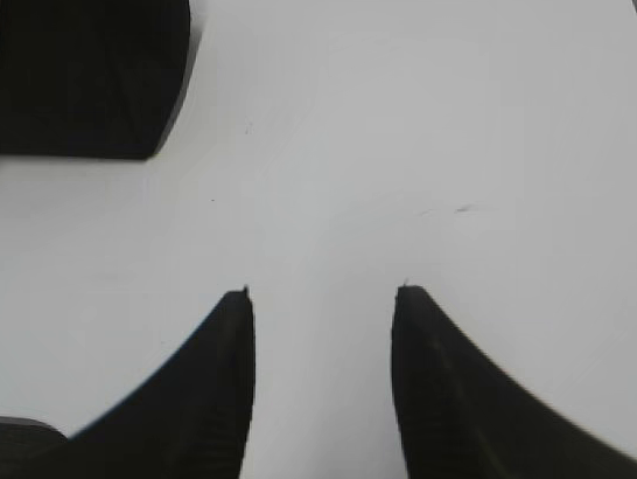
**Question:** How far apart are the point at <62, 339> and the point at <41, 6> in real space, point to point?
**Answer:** about 19.1 cm

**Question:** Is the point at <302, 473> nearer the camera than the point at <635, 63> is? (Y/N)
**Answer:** Y

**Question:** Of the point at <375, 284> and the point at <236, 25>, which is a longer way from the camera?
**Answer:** the point at <236, 25>

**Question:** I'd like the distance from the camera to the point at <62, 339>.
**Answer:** about 34.3 cm

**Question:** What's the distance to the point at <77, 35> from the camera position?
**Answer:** about 33.5 cm

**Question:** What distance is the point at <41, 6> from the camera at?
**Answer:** about 32.5 cm

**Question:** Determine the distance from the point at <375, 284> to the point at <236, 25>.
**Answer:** about 27.3 cm

